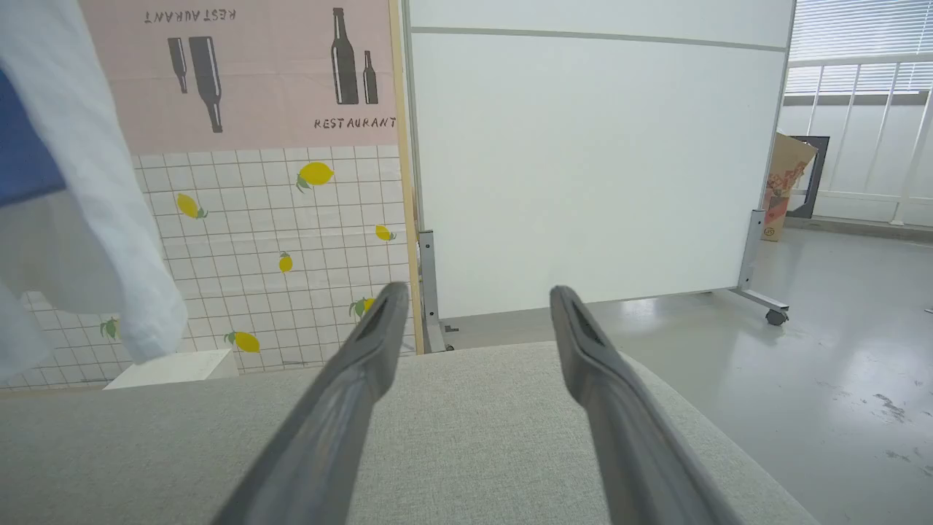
With an aperture of 50 inches, is the gripper wide enough for the plain white board seen at <594, 139>? (yes/no)
yes
Against the plain white board seen at <594, 139>, is the cardboard box seen at <791, 154> farther from or nearer to the camera? Reply farther or closer.
farther
Moving the cardboard box seen at <791, 154> horizontally to reach the plain white board seen at <594, 139>: right or left?
left
